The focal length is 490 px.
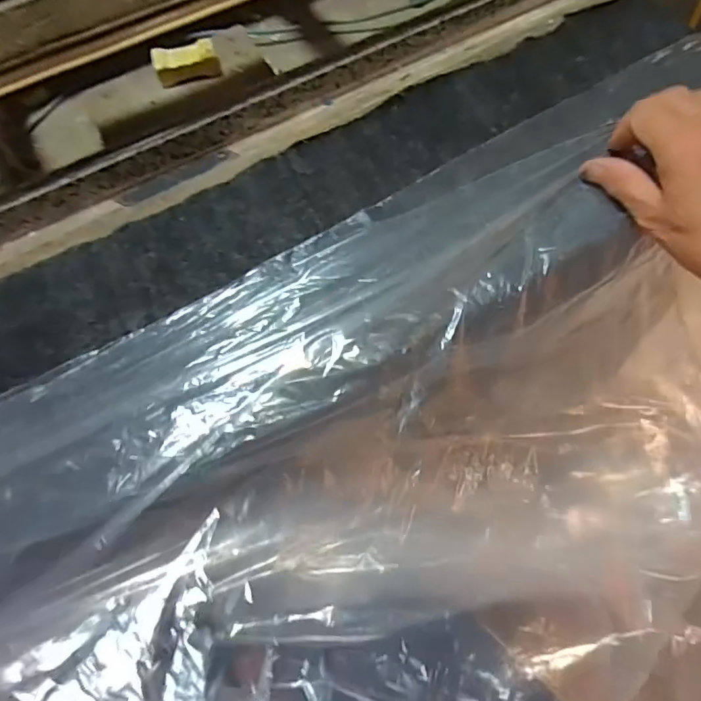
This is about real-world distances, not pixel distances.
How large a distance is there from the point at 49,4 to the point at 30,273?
172 mm

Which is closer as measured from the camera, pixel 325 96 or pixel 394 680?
pixel 394 680

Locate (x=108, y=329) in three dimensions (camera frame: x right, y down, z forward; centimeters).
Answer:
(-16.7, -1.4, 33.8)

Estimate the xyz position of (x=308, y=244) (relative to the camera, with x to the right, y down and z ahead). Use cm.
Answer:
(-3.1, -7.6, 35.5)

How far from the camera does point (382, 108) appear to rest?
398 millimetres

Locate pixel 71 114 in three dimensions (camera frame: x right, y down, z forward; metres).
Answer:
(-0.240, -0.203, 0.421)

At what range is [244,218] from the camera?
1.201ft

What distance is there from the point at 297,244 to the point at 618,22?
346mm

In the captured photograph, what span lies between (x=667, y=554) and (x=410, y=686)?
234 millimetres

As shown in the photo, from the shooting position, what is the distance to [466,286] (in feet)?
1.091

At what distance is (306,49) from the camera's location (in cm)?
44.0

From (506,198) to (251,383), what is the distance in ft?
0.745

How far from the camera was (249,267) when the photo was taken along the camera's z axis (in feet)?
1.148

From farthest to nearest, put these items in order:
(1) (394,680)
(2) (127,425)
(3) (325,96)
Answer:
(3) (325,96)
(1) (394,680)
(2) (127,425)

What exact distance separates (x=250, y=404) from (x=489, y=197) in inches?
8.93

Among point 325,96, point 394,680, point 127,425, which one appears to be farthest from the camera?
point 325,96

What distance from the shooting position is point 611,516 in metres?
0.420

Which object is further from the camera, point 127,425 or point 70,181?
point 70,181

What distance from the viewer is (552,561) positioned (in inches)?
15.73

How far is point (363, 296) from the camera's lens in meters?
0.335

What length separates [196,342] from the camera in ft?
1.063

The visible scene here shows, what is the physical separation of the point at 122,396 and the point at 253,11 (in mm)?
375

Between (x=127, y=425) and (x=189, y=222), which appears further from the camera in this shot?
(x=189, y=222)
